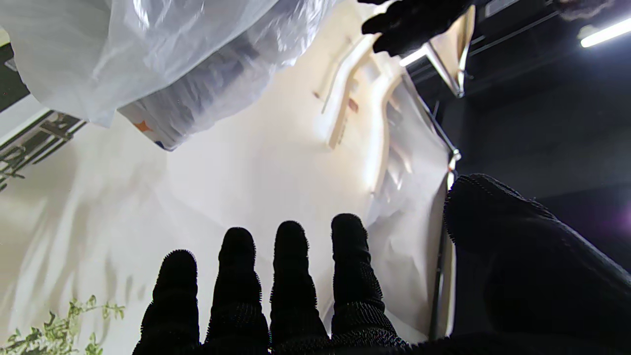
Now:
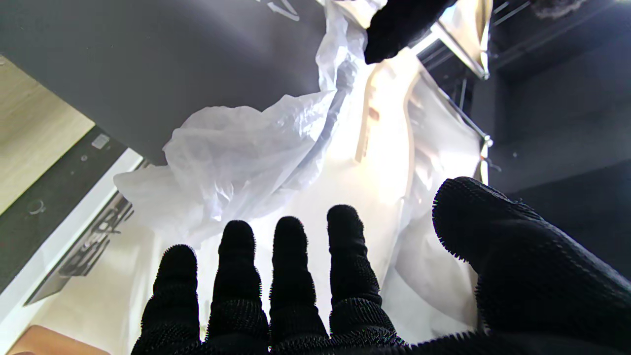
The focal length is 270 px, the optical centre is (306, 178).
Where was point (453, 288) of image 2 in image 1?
[410, 293]
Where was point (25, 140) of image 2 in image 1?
out of view
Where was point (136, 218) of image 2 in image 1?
[50, 162]
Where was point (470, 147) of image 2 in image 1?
[440, 157]
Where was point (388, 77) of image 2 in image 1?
[372, 74]
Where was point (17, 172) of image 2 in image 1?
out of view
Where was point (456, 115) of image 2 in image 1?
[430, 125]
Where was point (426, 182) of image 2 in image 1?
[397, 182]
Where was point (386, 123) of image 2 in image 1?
[364, 117]
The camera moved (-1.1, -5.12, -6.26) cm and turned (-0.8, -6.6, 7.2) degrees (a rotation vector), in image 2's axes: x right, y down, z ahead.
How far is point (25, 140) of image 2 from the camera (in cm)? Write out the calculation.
Same point in image 1: out of view, so can't triangulate
Depth by eye ~ 32.6 cm
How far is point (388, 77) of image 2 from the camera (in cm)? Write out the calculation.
Same point in image 1: (372, 74)
Lens distortion: small
With the camera's turn undone = (372, 74) rotated by (0.8, 6.6, -7.2) degrees = (392, 56)
Parallax in y = 56 - 77 = -21 px
Pixels from centre = 56 - 178 = -122 px
Depth = (focal length * move down - pixels from centre * move ahead) / parallax = (270 * (-5.12) - (-122) * (-6.26)) / (-21) = (-1382.4 - 763.72) / (-21) = -2146.12 / (-21) = 102.2 cm
